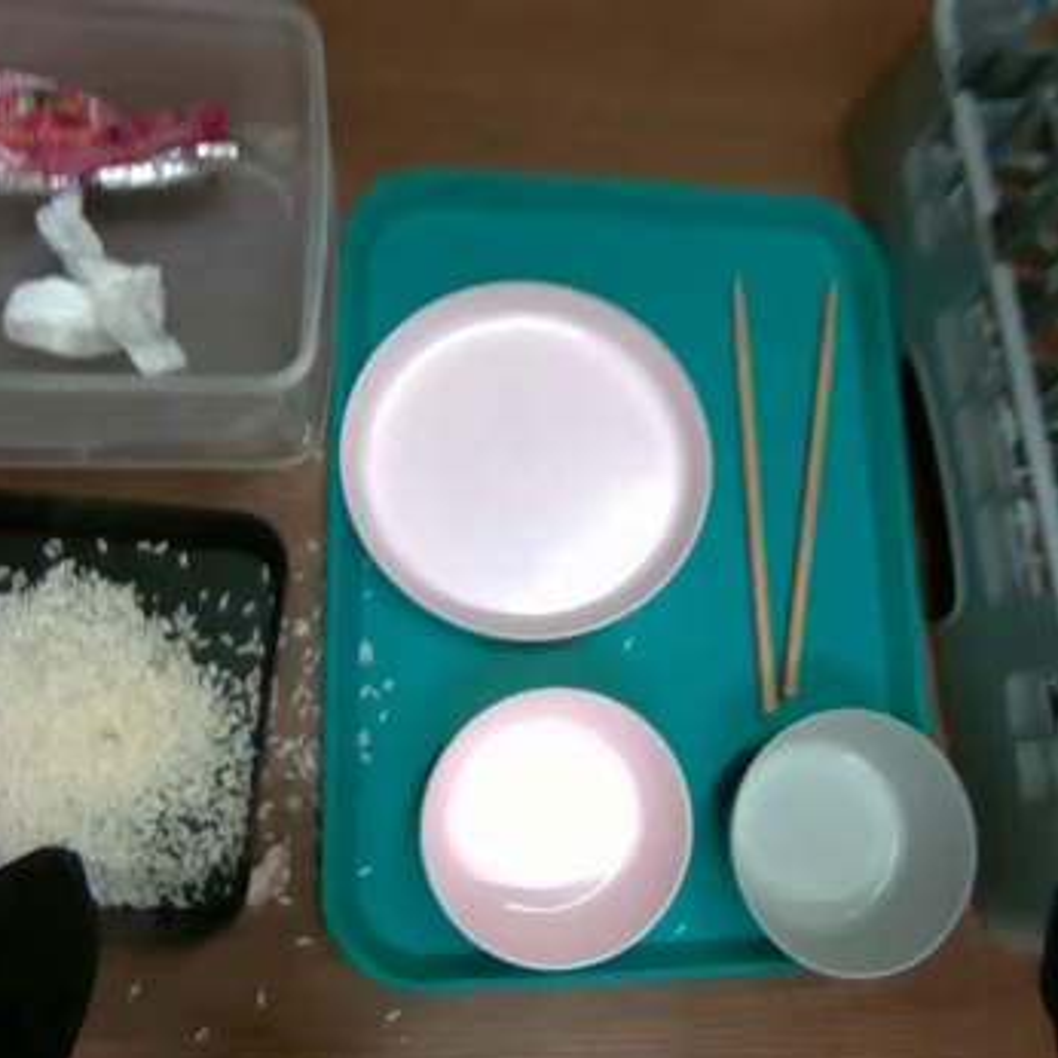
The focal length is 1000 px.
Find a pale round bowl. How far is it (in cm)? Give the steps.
Position in the image: (554, 799)
Opposite edges: (556, 689), (556, 967)
Size in pixels = 967 − 689 = 278 px
Physical size ≈ 12.0 cm
Depth = focal length × physical size ÷ size in pixels = 1000 × 12.0 ÷ 278 = 43.2 cm
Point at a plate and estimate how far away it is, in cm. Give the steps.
Position in the image: (527, 469)
Opposite edges: (344, 461), (710, 461)
Size in pixels = 710 − 344 = 366 px
Physical size ≈ 18.5 cm
Depth = focal length × physical size ÷ size in pixels = 1000 × 18.5 ÷ 366 = 50.5 cm
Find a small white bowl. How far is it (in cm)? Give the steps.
Position in the image: (854, 839)
Opposite edges: (853, 710), (853, 976)
Size in pixels = 976 − 710 = 266 px
Physical size ≈ 12.1 cm
Depth = focal length × physical size ÷ size in pixels = 1000 × 12.1 ÷ 266 = 45.5 cm
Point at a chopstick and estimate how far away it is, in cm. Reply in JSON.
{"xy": [827, 356], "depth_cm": 55.5}
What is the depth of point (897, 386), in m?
0.547
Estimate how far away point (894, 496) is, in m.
0.538
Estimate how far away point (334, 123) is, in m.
0.544
